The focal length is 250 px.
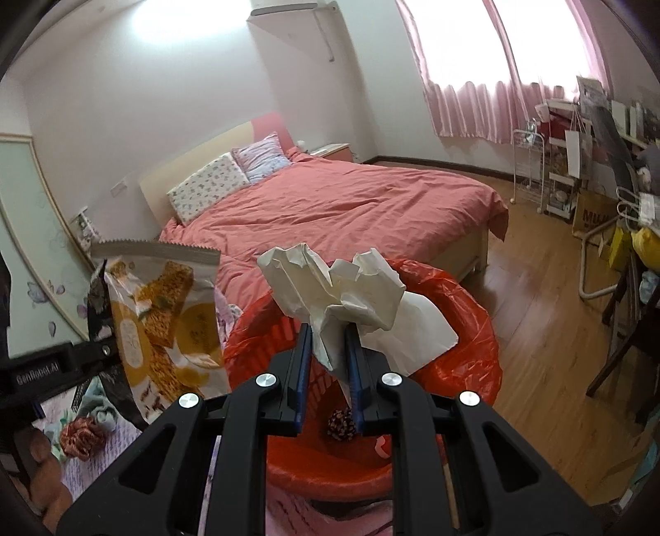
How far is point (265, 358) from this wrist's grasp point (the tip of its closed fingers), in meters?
0.20

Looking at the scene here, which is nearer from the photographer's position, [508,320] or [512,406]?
[512,406]

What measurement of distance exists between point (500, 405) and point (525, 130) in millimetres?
1709

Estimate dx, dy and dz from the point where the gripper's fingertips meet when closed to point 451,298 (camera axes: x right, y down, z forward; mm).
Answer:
(116, -7, 95)

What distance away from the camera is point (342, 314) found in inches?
4.31

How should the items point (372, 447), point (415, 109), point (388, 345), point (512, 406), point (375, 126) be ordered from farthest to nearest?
point (375, 126)
point (415, 109)
point (512, 406)
point (372, 447)
point (388, 345)

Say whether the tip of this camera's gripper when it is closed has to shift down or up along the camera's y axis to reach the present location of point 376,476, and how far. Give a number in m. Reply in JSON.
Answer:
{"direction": "down", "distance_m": 0.109}

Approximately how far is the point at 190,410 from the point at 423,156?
2.87 metres

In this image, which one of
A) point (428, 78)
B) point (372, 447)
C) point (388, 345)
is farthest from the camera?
point (428, 78)

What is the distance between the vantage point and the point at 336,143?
2.62m

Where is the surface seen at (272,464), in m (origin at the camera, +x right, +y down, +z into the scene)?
(-0.047, 0.159, 0.157)

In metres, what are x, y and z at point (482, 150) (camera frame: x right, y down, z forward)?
(1.374, -1.057, 1.807)

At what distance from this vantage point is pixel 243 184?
1.96 metres

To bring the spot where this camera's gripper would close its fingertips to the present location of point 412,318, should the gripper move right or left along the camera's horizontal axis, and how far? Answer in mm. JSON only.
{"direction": "right", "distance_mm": 41}

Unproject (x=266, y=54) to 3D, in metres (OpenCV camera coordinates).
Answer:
(-0.644, -2.158, 1.828)

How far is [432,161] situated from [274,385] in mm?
2783

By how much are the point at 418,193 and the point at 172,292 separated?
0.97 meters

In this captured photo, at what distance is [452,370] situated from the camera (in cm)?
16.9

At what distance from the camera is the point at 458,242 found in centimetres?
91.5

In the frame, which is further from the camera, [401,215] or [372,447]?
[401,215]

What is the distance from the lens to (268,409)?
0.07 meters

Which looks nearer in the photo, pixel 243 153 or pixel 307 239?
pixel 307 239

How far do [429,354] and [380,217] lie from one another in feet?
2.71

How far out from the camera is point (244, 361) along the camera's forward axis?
270 millimetres

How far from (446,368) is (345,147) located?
246.1cm

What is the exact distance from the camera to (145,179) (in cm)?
169.0

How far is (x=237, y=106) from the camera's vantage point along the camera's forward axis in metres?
1.93
